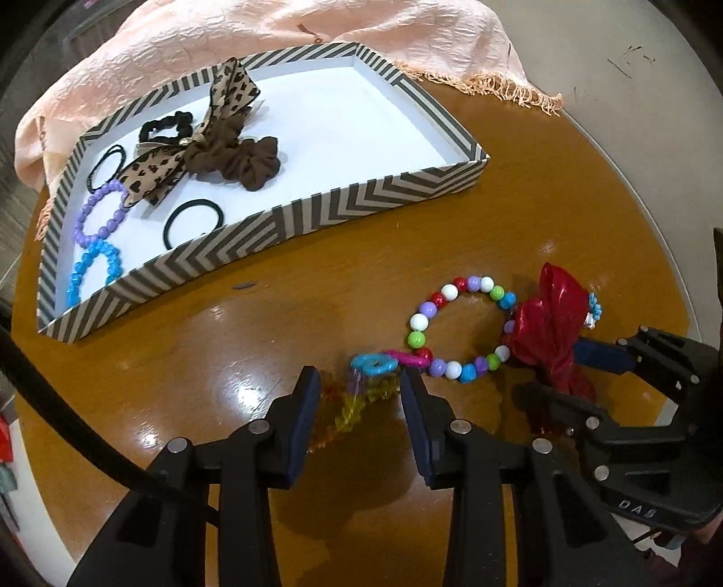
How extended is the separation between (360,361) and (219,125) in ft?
0.627

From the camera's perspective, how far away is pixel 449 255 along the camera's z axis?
0.168m

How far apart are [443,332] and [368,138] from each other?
0.159 meters

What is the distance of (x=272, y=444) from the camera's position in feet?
0.235

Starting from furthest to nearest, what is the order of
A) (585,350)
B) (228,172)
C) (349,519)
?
1. (228,172)
2. (585,350)
3. (349,519)

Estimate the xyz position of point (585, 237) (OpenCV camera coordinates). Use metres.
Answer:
(0.217, -0.064, 0.200)

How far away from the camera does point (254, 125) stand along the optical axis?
0.613 ft

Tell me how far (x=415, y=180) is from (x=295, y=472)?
15.4 cm

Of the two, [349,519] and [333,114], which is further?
[333,114]

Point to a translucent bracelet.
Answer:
(348, 407)

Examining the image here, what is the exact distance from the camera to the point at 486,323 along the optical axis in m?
0.155

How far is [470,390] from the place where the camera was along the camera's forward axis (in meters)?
0.141

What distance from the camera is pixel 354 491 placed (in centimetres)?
11.7

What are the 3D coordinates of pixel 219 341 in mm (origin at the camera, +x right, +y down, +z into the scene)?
(-77, 21, 134)

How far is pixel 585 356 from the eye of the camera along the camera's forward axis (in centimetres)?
13.2

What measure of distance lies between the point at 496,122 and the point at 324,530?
15.54 inches

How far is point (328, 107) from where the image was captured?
20.4 centimetres

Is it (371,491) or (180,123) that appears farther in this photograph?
(180,123)
